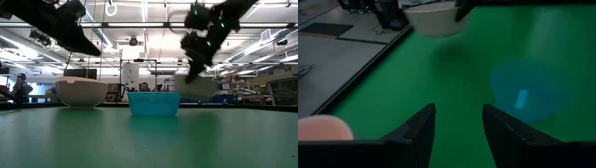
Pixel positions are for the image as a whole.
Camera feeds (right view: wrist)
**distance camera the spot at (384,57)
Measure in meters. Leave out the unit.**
0.468

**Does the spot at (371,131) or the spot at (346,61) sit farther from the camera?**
spot at (346,61)

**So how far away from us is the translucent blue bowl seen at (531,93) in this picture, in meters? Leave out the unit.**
0.287

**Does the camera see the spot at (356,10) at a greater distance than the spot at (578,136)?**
yes

